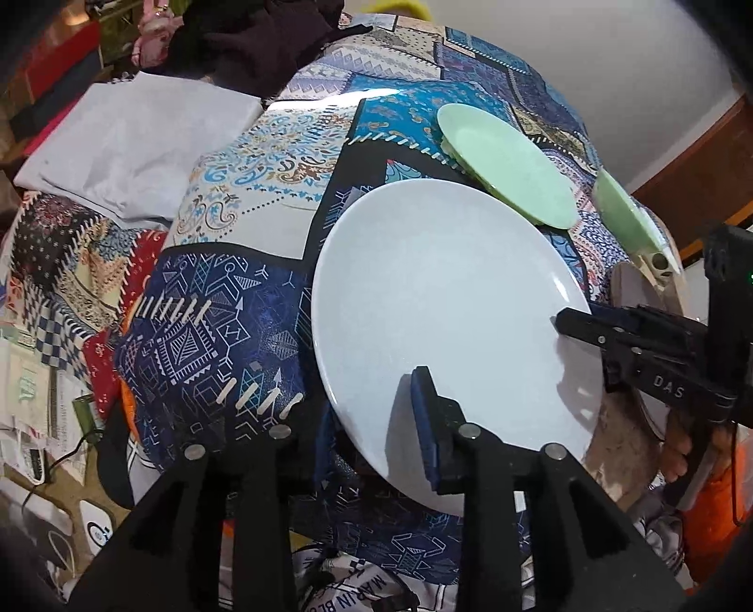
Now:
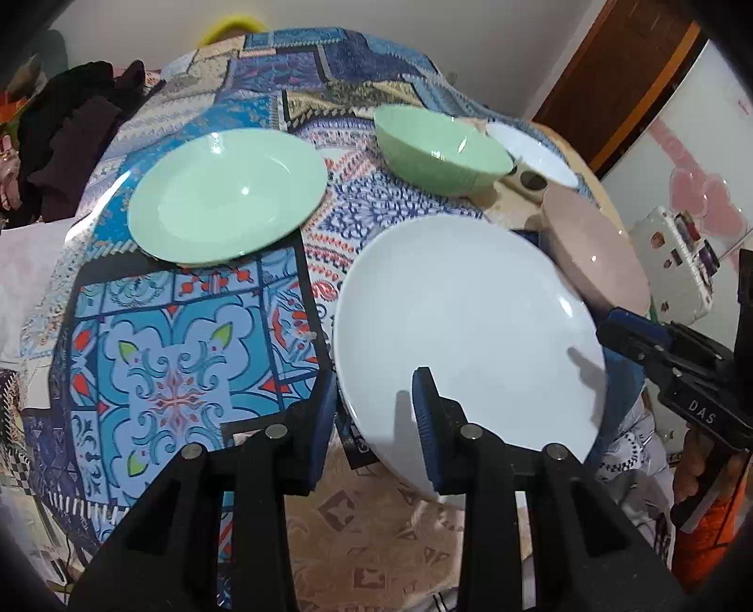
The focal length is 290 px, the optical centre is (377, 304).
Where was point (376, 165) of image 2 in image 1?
[595, 209]
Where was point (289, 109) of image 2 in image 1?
[522, 124]
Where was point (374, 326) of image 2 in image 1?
hidden
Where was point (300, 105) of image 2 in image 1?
[531, 126]
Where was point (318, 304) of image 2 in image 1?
[590, 284]
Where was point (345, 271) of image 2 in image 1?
[599, 271]
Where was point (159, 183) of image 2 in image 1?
[451, 123]
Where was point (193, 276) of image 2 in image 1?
hidden
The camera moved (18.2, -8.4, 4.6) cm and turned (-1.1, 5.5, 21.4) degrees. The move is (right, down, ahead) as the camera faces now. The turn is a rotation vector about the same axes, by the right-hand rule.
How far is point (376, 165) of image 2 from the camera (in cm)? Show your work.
Match in image 1: (595, 209)
Lens distortion: too large to triangulate
Estimated depth ~ 24.3 cm
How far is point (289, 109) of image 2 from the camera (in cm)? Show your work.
Match in image 1: (522, 124)
Lens distortion: too large to triangulate
Estimated depth ~ 29.4 cm
